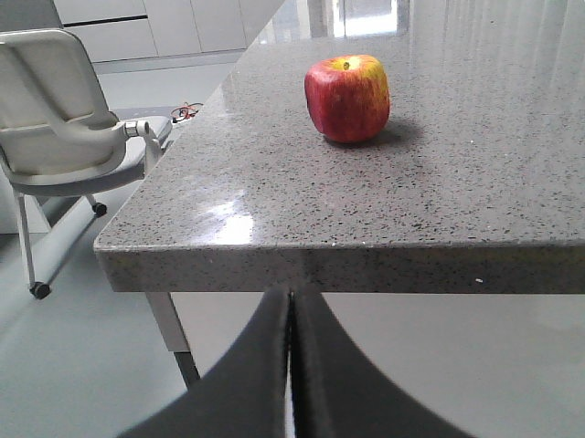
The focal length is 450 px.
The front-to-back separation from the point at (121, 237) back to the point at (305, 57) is 14 in.
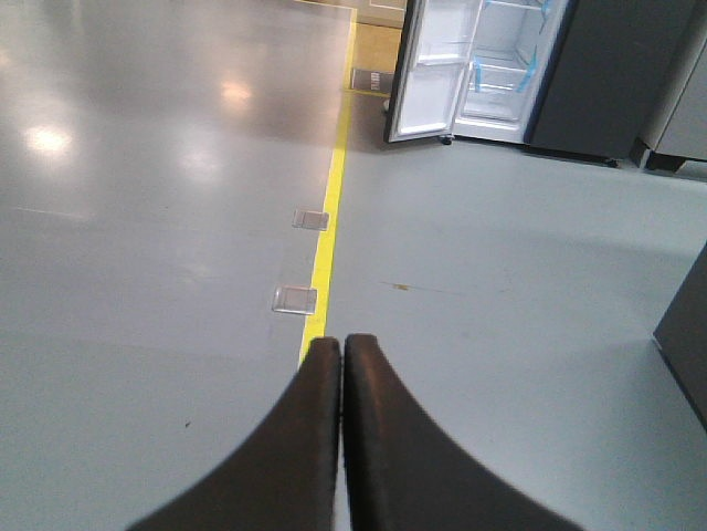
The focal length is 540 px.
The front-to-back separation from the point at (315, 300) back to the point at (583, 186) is 34 in.
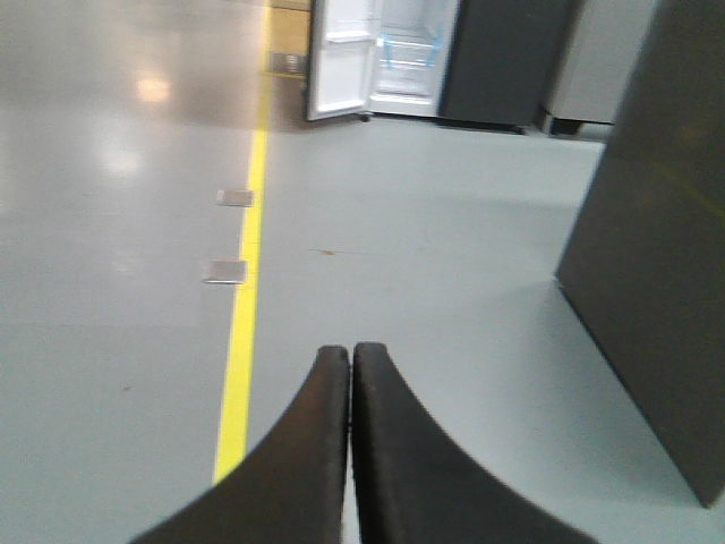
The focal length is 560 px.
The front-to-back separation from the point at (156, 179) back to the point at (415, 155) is 18 in.
